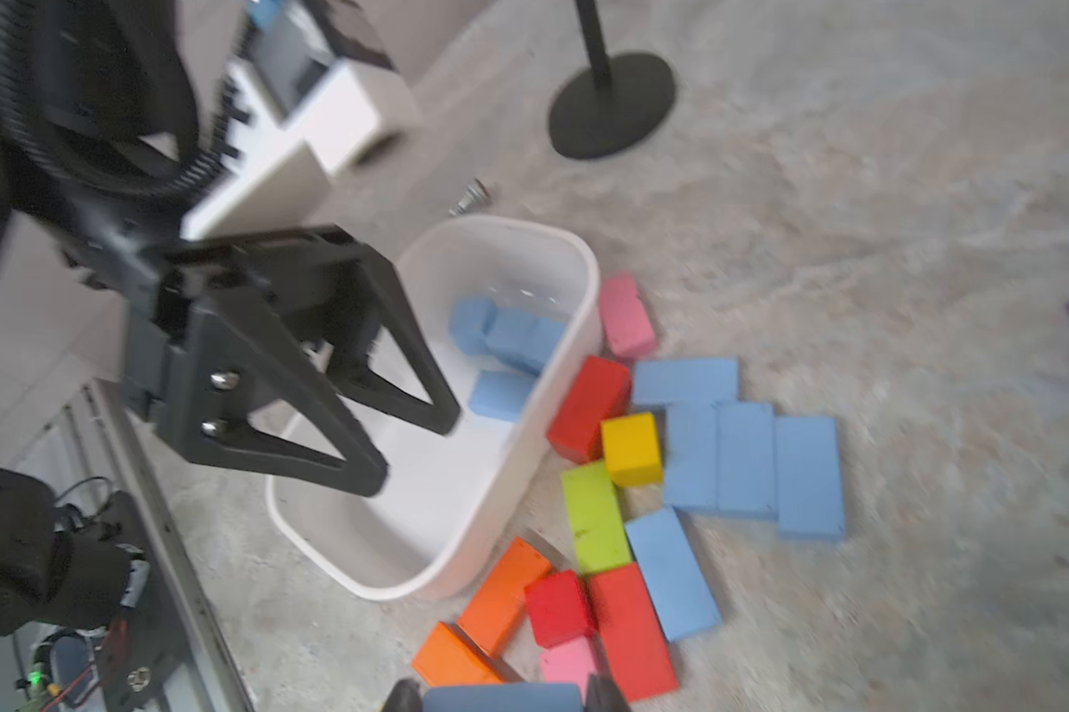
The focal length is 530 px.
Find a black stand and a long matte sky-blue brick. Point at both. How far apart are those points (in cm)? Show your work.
Black stand: pixel (614, 103), depth ≈ 46.9 cm
Long matte sky-blue brick: pixel (813, 515), depth ≈ 26.8 cm
Gap across the image ≈ 30.6 cm
Depth gap = 46.9 − 26.8 = 20.1 cm
Straight-line distance = √(gap across the image² + depth gap²) = √(30.6² + 20.1²) = 36.6 cm
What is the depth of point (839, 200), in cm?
35.6
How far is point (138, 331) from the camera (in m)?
0.20
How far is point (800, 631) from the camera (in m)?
0.26
